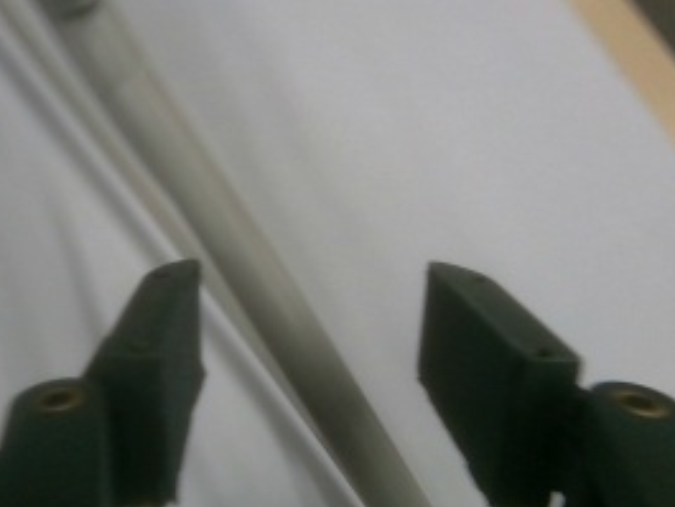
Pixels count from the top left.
1. Depth-wise, point (485, 296) or point (582, 19): which comes first?
Point (485, 296).
2. Roughly how far is point (253, 70) from point (485, 296) in the actual scene? No need to be exact. Say it as you would aloud.
Twenty-one centimetres.
3. If I'm looking through this camera, how far away is point (671, 332)? No need to be exact. Say it as you would aloud.
Twenty-nine centimetres.
4. Report the depth value at point (205, 498). No need to be exact. Say it as you would aloud.
Eighteen centimetres.
5. Given point (347, 307) and point (569, 263), return the one closer to the camera.
Point (347, 307).
6. What is the depth value of point (253, 70)? No need to be exact. Say it as you would aloud.
Twenty-seven centimetres.
7. Roughly how far is point (582, 19) from point (569, 263) in the actual scene? No need to be exact. Say it as you would aloud.
Twenty-one centimetres.
